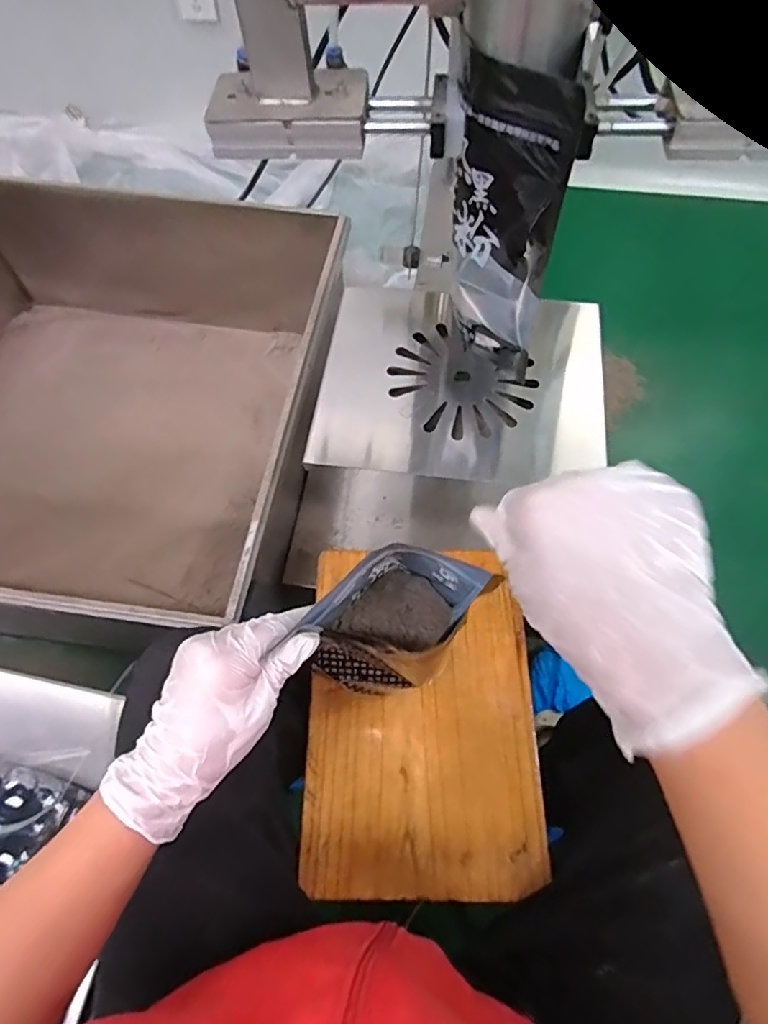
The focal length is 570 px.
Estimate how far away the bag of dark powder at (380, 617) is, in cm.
38.9
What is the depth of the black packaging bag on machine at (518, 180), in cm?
42.8
